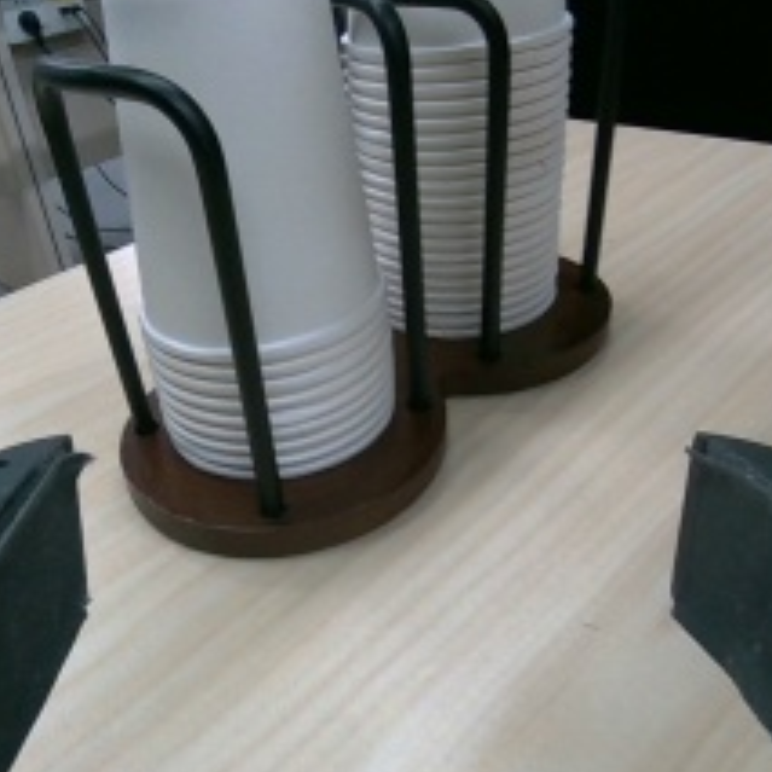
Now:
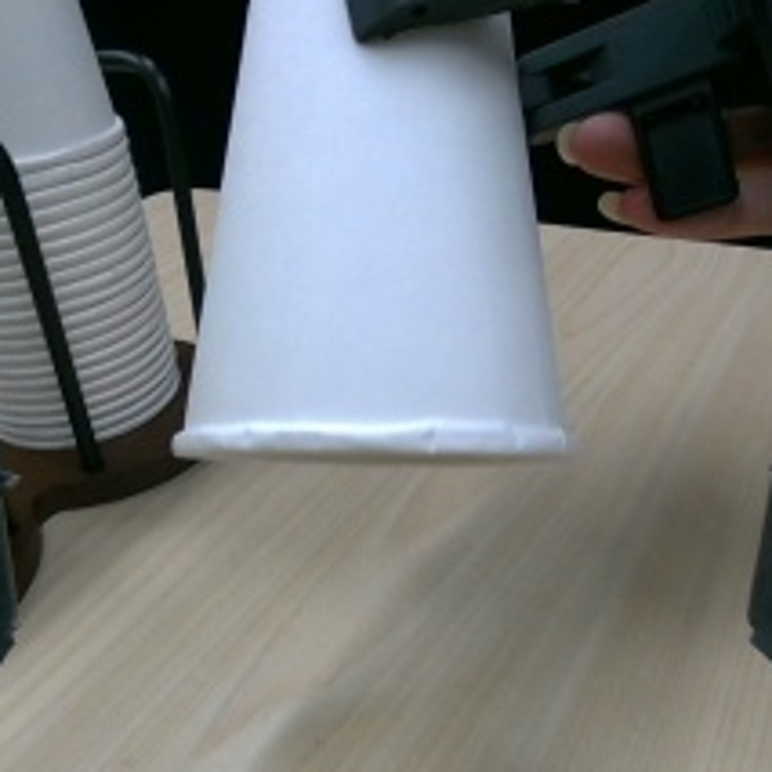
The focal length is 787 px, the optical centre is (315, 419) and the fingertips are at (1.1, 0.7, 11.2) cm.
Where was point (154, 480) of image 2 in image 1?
[546, 377]
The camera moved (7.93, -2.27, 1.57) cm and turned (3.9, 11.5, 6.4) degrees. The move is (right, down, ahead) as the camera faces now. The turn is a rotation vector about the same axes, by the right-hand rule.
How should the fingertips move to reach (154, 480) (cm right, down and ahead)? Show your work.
Same point in image 1: (546, 377)
Lens distortion: small
Corrected for the turn = (546, 377) rotated by (-3.9, -11.5, -6.4) degrees = (379, 415)
Shift in x = 379 − 154 = 225 px
Pixels from centre = 379 − 315 = 64 px
Depth = (focal length × move right − pixels from centre × move ahead) ÷ shift = (787 × 7.93 − 64 × 1.57) ÷ 225 = (6240.91 − 100.48) ÷ 225 = 6140.43 ÷ 225 = 27.3 cm
Right of the camera = (x − centre x) × depth ÷ focal length = (154 − 315) × 27.3 ÷ 787 = -5.6 cm
Down from the camera = (y − centre y) × depth ÷ focal length = (480 − 419) × 27.3 ÷ 787 = 2.1 cm
From the fingertips = (right, down, depth) − fingertips = (-5.6, 2.1, 27.3) − (1.1, 0.7, 11.2) = (-6.7, 1.4, 16.1) cm
Between the fingers? no
